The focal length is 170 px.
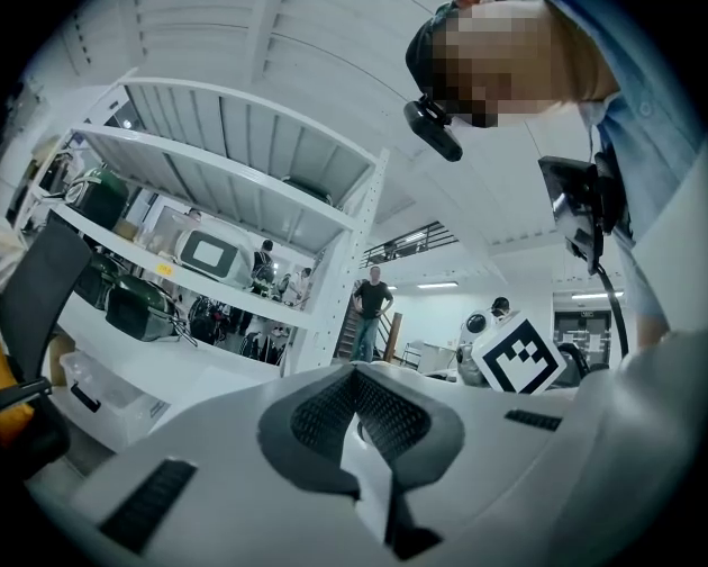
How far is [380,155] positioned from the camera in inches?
30.74

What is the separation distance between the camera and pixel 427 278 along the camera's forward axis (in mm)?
4579

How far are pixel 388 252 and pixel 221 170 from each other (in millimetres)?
5057

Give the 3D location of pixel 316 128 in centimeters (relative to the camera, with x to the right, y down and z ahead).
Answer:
(-17.5, -72.9, 62.1)

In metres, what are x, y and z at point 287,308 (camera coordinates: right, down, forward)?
(-0.220, 0.083, 0.530)

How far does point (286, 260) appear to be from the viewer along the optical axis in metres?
4.877

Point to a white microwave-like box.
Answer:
[214,252]

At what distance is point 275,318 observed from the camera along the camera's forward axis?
507mm

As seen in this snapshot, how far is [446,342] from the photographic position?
3693mm

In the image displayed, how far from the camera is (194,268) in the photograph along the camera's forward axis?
522 mm

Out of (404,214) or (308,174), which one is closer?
(308,174)

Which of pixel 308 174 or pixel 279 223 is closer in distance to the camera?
pixel 279 223

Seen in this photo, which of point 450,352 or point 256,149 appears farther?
point 450,352

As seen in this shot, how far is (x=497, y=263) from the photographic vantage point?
2.608 meters

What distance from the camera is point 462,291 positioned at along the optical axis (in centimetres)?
383.2

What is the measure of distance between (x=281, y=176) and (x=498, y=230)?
2.897m

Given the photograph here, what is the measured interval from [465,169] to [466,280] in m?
3.106

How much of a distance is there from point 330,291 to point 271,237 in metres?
0.703
